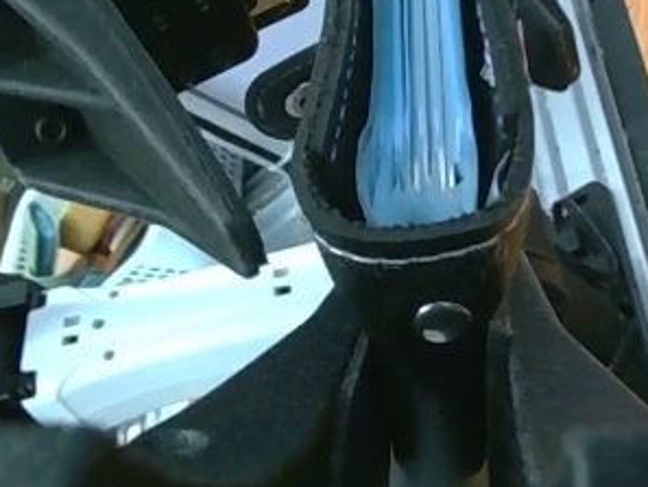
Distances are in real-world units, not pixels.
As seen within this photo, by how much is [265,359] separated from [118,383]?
1.265ft

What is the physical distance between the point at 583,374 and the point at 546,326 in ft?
0.05

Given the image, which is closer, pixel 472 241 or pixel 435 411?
pixel 472 241

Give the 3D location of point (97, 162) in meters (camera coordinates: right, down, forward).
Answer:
(-0.043, -0.016, 0.193)

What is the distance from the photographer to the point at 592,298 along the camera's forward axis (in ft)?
1.64

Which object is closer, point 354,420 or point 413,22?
point 354,420

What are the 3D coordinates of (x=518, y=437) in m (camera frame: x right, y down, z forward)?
(0.016, 0.016, 0.077)

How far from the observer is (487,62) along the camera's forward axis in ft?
0.35

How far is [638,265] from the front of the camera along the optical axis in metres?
0.54

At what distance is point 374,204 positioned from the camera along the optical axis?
103 millimetres

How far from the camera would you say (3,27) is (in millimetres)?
187

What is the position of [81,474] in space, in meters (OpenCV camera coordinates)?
(-0.009, 0.009, 0.039)

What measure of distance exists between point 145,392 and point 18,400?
57 millimetres

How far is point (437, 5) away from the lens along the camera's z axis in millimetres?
111

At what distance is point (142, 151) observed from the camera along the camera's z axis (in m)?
0.17

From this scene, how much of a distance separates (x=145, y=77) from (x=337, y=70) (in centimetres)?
5.9

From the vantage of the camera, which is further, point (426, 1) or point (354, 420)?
point (426, 1)

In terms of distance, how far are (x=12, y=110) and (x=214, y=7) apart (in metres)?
0.05

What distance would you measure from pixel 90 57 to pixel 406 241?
0.277ft

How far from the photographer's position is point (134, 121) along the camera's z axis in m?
0.16

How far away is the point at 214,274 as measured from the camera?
483 mm
